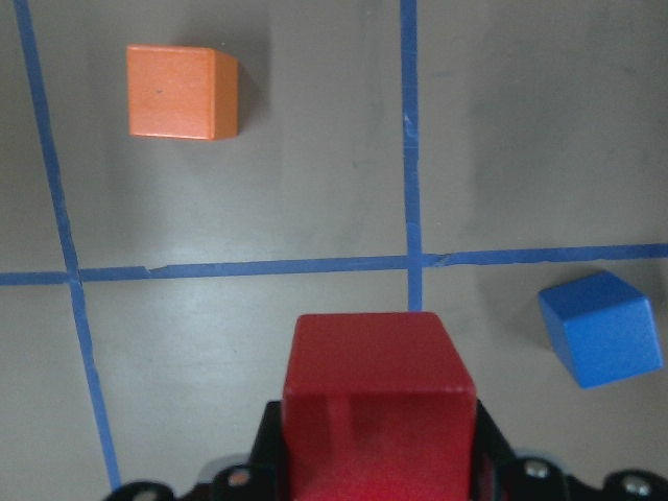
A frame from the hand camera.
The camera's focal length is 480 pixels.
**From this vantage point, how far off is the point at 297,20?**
29 cm or so.

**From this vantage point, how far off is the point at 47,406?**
38 cm or so.

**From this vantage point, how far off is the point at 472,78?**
30 cm or so.

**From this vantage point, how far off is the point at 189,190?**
33 cm or so.

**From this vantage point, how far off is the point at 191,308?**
35 cm or so.

